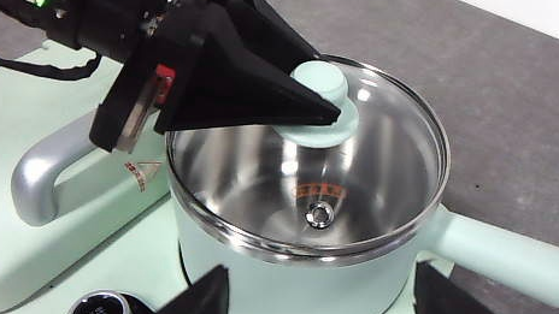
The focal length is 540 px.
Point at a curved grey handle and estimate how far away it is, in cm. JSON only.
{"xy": [41, 165], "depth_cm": 30.5}
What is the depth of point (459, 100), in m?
0.580
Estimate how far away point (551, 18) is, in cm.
68.5
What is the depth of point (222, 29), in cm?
23.0
